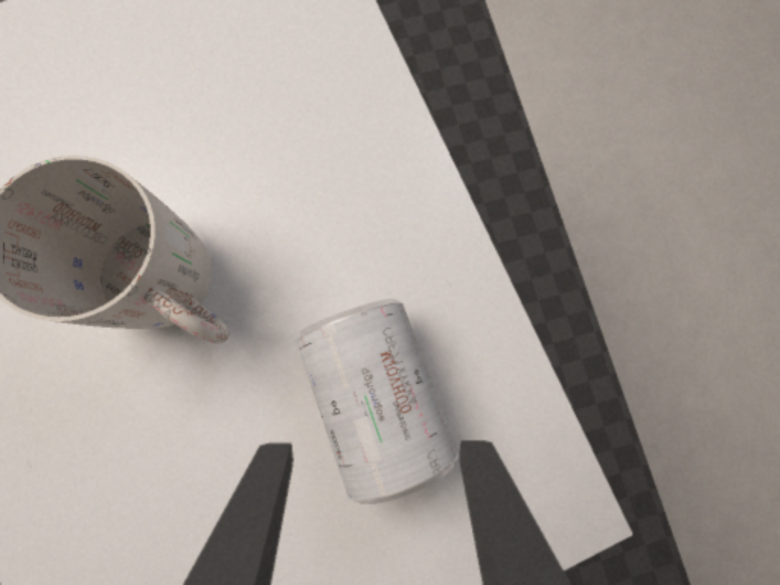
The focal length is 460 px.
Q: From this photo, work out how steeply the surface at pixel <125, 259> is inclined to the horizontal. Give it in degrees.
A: 0 deg.
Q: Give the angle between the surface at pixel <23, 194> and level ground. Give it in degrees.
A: 90 deg.
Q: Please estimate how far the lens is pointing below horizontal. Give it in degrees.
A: 81 deg.
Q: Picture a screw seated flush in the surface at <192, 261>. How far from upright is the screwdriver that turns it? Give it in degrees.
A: 87 deg.
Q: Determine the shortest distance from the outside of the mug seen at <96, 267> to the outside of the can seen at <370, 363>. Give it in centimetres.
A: 4.2 centimeters.
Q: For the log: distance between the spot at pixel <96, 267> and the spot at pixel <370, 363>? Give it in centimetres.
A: 21.9 centimeters.
